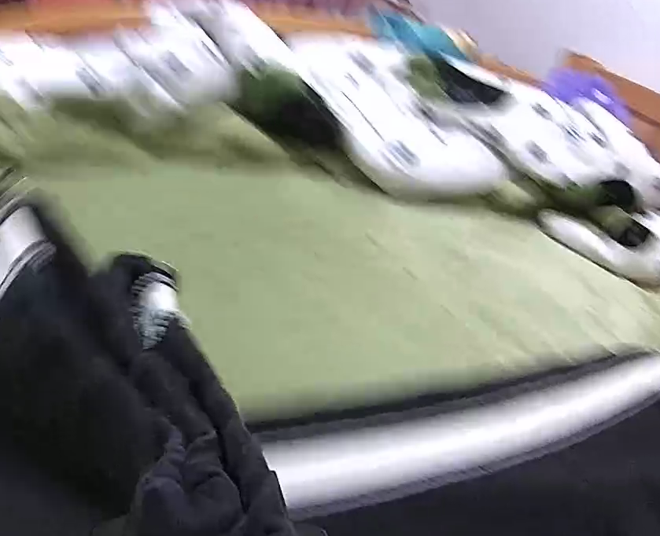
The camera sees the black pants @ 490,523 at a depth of 263 millimeters.
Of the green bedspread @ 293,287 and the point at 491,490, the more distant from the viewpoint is the green bedspread @ 293,287.
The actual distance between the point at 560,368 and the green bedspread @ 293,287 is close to 267 millimeters.
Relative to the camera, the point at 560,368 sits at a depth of 397 millimeters.
